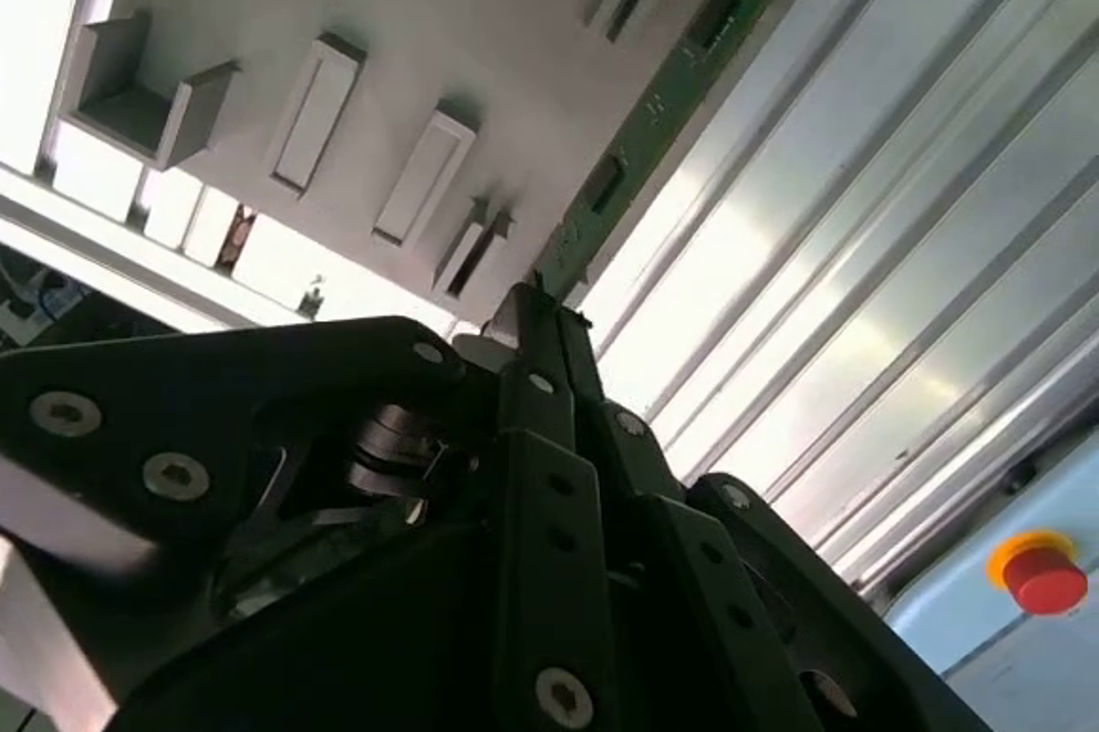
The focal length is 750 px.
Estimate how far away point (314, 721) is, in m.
0.061
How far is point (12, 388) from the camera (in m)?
0.073
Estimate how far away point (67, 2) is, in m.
0.273
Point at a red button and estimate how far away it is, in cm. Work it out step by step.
Pixel: (1046, 581)
Endpoints: (1020, 605), (1068, 557)
Span in pixels = sqrt((1068 - 1020)^2 + (605 - 557)^2) = 68 px
Actual span ≈ 2.9 cm
Depth = focal length * actual span / span in pixels = 750 * 2.9 / 68 = 32.0 cm
